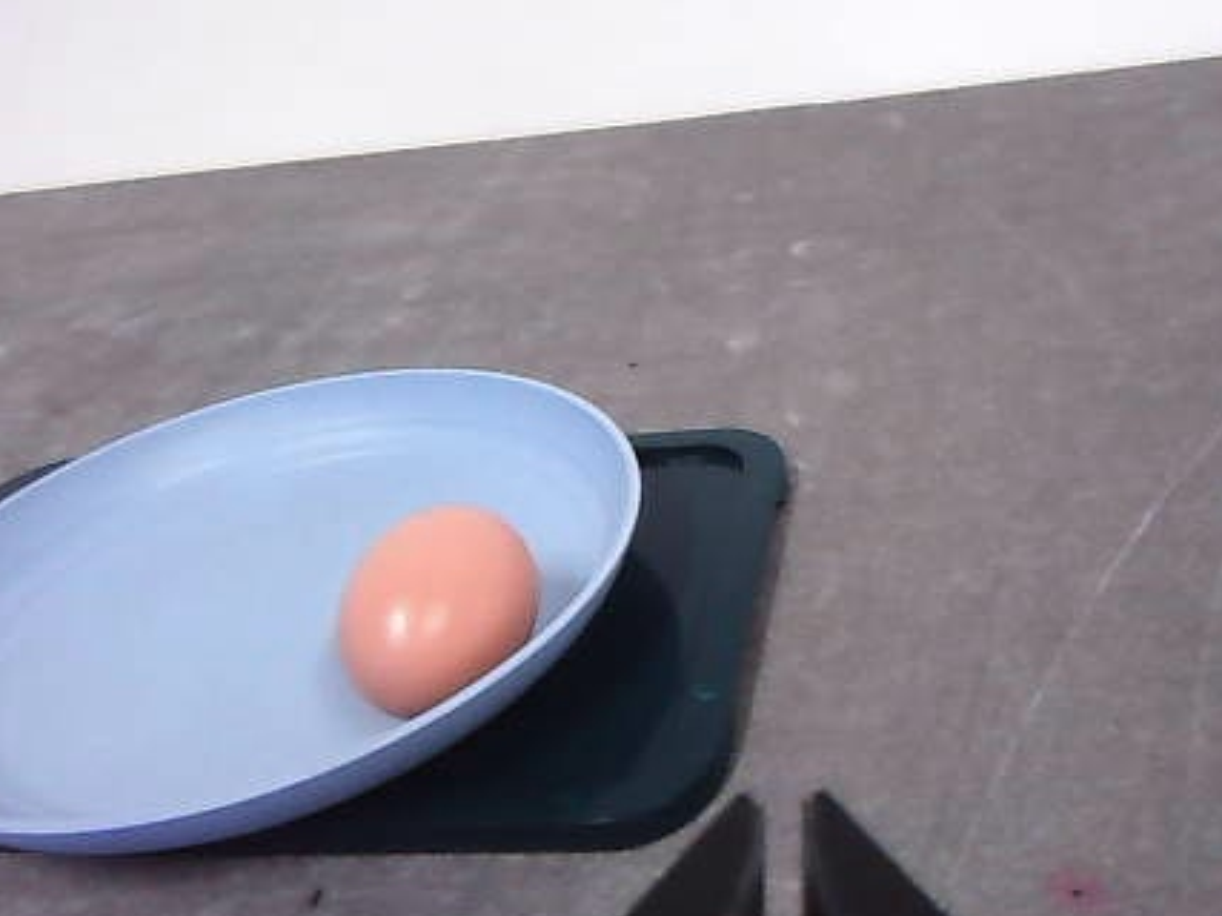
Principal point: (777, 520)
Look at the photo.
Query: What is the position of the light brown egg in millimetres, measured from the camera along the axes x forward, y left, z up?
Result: (290, 76, -20)
